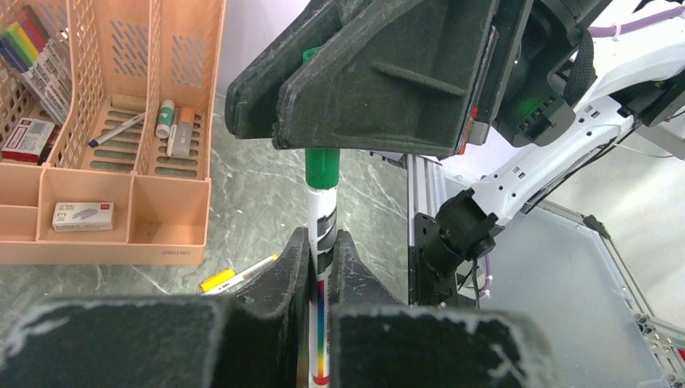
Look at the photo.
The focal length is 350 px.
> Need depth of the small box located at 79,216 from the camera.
Close to 38.3 cm.
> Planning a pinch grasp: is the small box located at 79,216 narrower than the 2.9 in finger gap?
Yes.
